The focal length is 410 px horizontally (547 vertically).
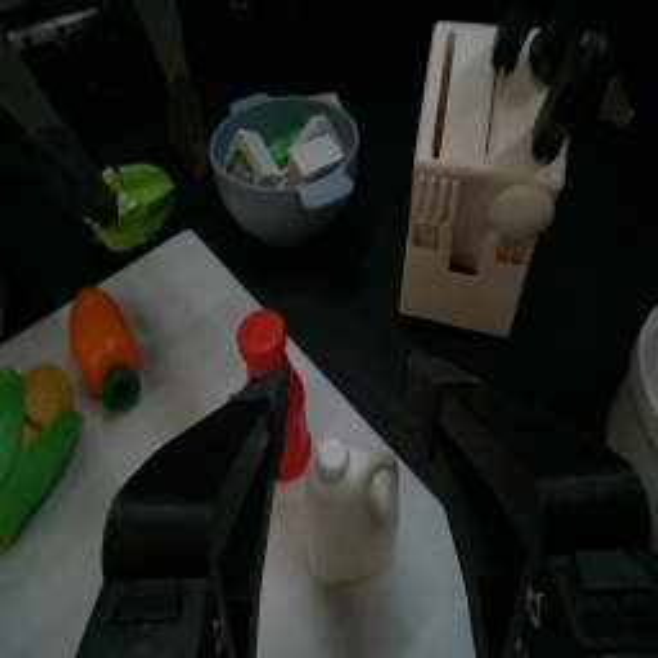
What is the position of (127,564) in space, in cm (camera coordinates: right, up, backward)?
(-3.5, -3.1, -7.0)

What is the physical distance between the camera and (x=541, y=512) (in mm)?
71

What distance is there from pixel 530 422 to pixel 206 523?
0.231 ft

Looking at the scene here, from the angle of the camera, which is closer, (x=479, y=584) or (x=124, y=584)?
(x=124, y=584)

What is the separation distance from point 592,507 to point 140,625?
0.079m

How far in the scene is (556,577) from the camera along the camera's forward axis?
0.225 ft

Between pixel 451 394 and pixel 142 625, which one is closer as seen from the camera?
pixel 142 625

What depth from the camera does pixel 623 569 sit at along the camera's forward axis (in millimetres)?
69

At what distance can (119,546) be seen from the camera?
0.070 meters

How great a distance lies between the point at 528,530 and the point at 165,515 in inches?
2.64

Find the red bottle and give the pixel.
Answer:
(294, 433)

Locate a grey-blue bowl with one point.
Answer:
(284, 160)

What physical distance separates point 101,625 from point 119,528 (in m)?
0.012

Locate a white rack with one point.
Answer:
[489, 168]

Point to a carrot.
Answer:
[98,340]

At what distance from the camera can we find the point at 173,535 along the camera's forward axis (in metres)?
0.070

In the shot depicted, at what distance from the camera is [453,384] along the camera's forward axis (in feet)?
0.370

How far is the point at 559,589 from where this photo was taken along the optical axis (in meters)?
0.067

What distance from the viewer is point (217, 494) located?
0.245ft

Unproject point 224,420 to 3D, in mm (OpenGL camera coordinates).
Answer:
(-26, -17, -102)

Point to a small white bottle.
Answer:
[343,505]
